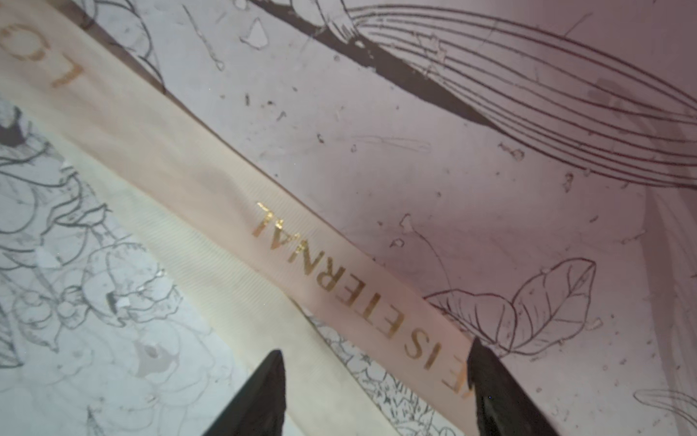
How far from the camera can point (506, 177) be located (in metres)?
0.105

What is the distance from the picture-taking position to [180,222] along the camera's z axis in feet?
0.360

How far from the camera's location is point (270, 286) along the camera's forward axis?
11.5 centimetres

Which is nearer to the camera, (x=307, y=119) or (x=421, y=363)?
(x=307, y=119)

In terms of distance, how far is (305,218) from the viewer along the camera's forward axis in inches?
4.28

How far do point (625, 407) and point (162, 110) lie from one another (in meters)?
0.194

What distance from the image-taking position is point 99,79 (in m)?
0.099

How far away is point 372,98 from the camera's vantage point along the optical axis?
9.9 centimetres

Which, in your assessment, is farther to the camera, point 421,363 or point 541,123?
point 421,363

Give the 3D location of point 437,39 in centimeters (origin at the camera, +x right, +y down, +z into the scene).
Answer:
(2.8, -5.2, 9.5)

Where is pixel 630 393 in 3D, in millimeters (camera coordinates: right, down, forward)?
(111, 64, 125)

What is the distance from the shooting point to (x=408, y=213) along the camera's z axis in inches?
4.25

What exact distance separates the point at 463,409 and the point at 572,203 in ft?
0.265

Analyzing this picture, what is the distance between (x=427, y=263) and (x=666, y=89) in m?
0.098

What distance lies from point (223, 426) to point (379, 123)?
0.265ft

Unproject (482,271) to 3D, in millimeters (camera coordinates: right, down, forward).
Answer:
(47, 17, 113)

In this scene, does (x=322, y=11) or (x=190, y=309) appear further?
(x=190, y=309)

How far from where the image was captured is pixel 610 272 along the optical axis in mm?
113

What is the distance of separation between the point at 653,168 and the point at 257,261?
0.456 feet

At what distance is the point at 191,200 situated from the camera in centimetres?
10.8

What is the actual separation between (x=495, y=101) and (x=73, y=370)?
161mm
